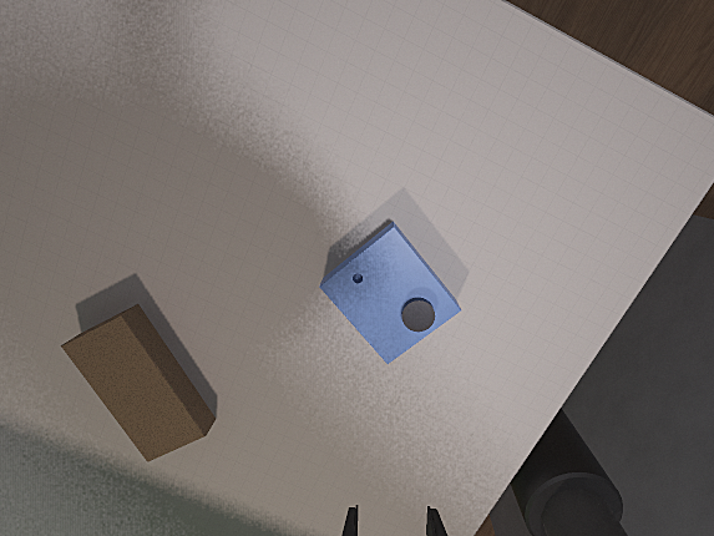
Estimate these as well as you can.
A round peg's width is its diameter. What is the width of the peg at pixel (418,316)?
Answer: about 0.026 m
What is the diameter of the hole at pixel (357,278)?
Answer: about 0.008 m
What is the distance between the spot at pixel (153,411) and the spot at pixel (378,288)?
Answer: about 0.220 m
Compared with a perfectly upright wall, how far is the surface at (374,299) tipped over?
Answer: about 90 degrees
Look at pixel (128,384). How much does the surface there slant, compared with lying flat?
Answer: about 0 degrees
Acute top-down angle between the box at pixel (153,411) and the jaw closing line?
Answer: about 62 degrees
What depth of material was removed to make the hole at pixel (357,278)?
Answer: about 0.011 m
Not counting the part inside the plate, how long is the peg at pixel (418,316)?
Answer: about 0.009 m
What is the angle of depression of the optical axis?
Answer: about 76 degrees
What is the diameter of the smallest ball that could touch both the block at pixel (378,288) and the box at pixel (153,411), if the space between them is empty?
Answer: about 0.152 m
